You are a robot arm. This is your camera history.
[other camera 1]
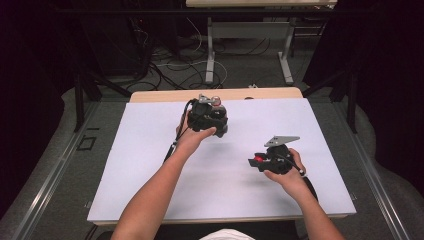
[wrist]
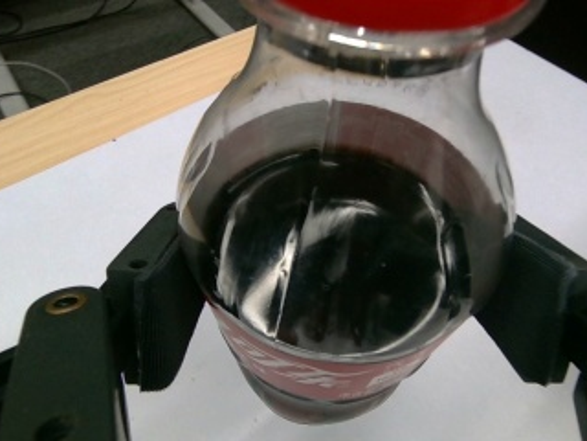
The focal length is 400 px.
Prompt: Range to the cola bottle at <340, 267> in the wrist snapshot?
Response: ~6.9 cm

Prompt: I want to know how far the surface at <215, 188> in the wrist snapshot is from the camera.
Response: ~7.6 cm

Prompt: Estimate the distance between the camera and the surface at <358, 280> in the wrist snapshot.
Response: ~6.9 cm

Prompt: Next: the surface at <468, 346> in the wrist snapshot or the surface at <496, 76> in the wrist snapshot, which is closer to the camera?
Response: The surface at <468, 346> in the wrist snapshot

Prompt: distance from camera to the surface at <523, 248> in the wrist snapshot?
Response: ~8.3 cm

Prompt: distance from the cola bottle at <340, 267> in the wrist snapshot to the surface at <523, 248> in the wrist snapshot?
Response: ~4.3 cm

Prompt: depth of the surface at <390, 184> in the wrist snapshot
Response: ~6.7 cm

